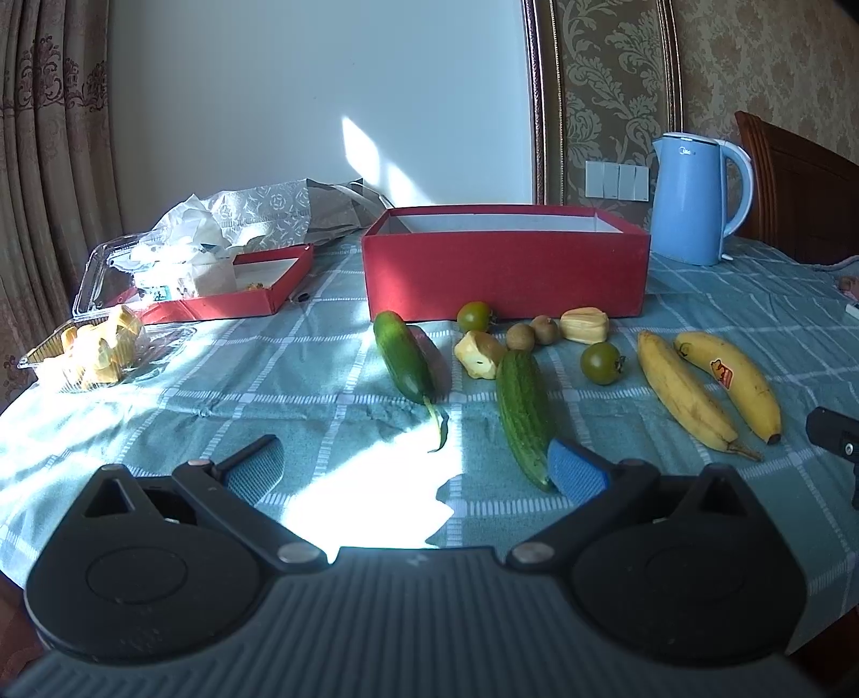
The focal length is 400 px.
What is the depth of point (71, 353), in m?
0.330
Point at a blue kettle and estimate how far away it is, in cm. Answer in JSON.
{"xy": [690, 228], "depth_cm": 55.9}
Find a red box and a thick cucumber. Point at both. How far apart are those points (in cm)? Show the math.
Red box: at (526, 260), depth ≈ 38.4 cm
Thick cucumber: at (523, 398), depth ≈ 25.6 cm
Gap in the image plane ≈ 12.4 cm
Depth gap = 38.4 − 25.6 = 12.8 cm
Straight-line distance = √(gap in the image plane² + depth gap²) = √(12.4² + 12.8²) = 17.8 cm
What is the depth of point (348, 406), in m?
0.306
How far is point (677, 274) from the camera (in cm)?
53.3
